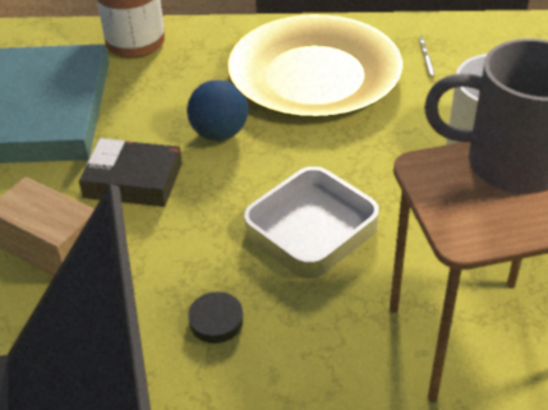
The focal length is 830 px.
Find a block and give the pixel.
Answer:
[37, 224]

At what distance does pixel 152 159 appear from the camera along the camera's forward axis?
0.864 meters

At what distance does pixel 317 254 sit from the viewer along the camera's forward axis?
79.3 cm

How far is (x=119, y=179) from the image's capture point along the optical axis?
84.3 cm

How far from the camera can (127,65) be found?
3.384ft

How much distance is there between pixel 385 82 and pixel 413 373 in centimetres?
38.6

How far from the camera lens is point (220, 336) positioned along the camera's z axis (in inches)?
28.33

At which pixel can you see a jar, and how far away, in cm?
(129, 4), 98.3 cm

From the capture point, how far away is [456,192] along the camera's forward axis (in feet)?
1.966

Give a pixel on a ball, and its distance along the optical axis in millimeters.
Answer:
[217, 110], 873 millimeters

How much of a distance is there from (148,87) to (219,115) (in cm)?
16.1

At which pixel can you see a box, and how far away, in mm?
[21,106], 929 mm

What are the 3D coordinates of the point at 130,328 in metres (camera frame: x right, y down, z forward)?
(-0.088, 0.076, 0.515)

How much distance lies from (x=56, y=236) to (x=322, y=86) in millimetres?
382

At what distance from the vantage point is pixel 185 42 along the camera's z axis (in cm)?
106.5

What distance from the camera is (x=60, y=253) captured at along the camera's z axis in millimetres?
751

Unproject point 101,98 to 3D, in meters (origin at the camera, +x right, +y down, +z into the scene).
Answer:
(-0.204, -0.125, 0.981)
